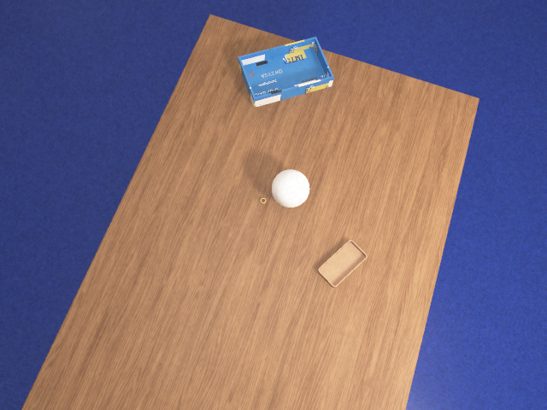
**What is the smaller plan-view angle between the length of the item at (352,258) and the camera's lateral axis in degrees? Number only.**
43

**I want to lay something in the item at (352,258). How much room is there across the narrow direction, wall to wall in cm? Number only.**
4

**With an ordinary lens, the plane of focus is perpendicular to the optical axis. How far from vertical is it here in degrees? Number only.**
70

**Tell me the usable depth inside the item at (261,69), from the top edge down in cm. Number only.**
3

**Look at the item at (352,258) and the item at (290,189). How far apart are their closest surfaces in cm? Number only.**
10

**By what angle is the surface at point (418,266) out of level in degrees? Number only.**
0

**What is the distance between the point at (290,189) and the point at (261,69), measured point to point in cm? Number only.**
29

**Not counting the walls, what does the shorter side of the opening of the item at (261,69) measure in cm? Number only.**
9

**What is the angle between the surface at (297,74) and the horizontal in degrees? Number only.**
0

